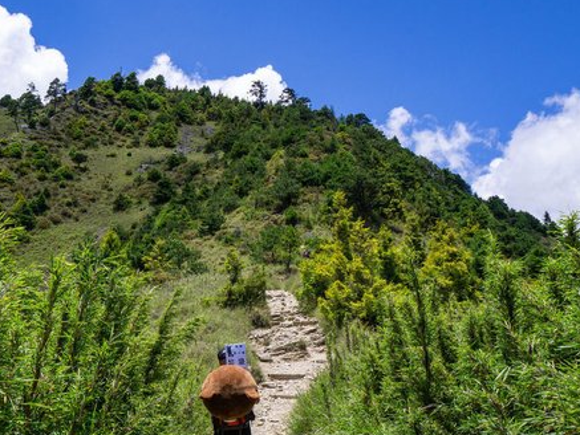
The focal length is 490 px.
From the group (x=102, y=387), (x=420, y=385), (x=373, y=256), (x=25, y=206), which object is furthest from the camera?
(x=25, y=206)

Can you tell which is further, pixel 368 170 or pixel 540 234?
pixel 540 234

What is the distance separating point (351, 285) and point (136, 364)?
466 inches

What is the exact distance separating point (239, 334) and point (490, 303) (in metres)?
12.3

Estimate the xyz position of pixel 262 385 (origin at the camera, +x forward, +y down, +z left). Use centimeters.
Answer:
(1104, 385, 65)

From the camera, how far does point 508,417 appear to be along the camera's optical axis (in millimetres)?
2060

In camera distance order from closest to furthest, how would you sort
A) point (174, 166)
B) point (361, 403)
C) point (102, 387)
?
point (102, 387)
point (361, 403)
point (174, 166)

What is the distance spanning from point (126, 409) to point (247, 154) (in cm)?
4631

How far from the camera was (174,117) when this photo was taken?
71.1m

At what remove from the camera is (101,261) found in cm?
243

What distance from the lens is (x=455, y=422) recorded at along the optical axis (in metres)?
3.09

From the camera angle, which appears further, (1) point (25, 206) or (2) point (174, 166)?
(2) point (174, 166)

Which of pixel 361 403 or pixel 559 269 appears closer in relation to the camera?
pixel 559 269

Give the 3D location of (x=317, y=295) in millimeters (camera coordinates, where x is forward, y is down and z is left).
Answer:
(17402, 2758, -956)

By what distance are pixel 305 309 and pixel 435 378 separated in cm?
1434

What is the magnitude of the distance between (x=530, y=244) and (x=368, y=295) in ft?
83.7

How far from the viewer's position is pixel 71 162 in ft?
184

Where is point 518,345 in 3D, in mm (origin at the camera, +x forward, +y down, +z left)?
(2554, 650, -1144)

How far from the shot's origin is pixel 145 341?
2927mm

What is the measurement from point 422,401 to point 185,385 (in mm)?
3208

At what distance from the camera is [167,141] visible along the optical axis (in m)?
63.4

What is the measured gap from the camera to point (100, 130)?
65510 mm

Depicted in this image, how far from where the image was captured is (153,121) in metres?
70.5
